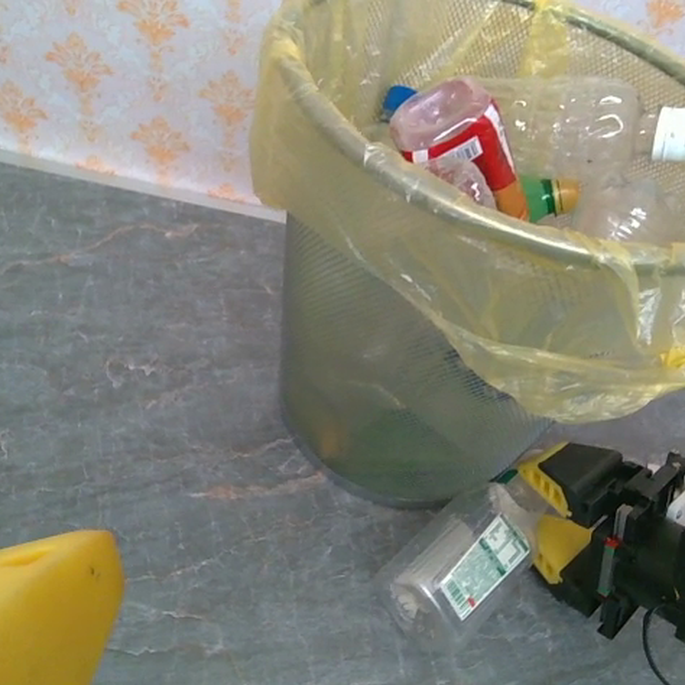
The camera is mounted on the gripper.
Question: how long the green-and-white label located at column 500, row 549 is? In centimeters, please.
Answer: Approximately 6.3 cm.

